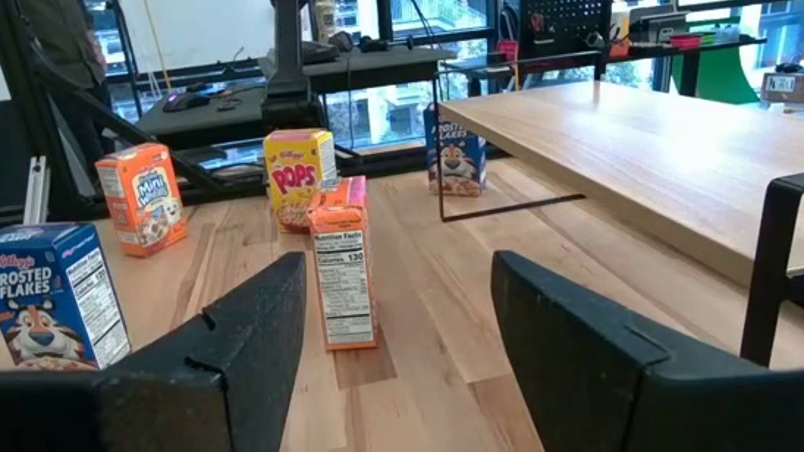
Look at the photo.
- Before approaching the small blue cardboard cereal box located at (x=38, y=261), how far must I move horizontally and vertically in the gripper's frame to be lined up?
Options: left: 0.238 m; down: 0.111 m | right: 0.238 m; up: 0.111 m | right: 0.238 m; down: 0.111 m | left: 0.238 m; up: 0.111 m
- left: 0.238 m; down: 0.111 m
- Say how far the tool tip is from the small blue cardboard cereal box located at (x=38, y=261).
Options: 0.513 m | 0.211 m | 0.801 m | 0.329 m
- 0.329 m
